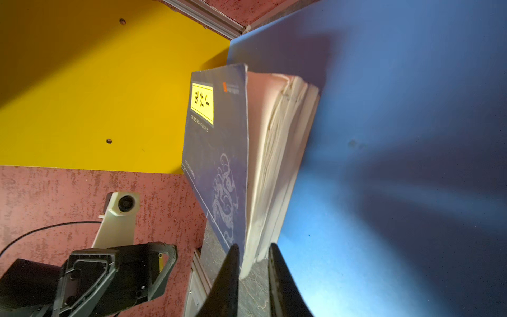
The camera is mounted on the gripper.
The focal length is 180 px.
Tool tip moves 1.8 centimeters along its heading. Still short of the book afterwards? True or false?
True

the depth at the yellow label at <201, 106> in centimeters? Reply in plain English.
The yellow label at <201, 106> lies at roughly 17.8 centimeters from the camera.

How much higher or lower than the tool line is the yellow label at <201, 106>, as seen by the wrist camera in centimeters? Reply in plain English.
Looking through the wrist camera, the vertical separation between the gripper's forward line and the yellow label at <201, 106> is 4.8 centimeters up.

How big is the sideways gap from the hand to the book, and which way in centimeters? Reply in plain English.
Taken left-right from the claw, the book is located 0.6 centimeters to the right.

lateral delta fingertips to the yellow label at <201, 106>
In centimeters, please. Reply in plain English.
Taken left-right from the claw, the yellow label at <201, 106> is located 4.7 centimeters to the left.

From the wrist camera's point of view, how high or low is the book relative to the gripper's aim in centimeters? Reply in plain English.
The up/down offset of the book from the tool axis, in the end effector's frame, is 6.9 centimeters up.

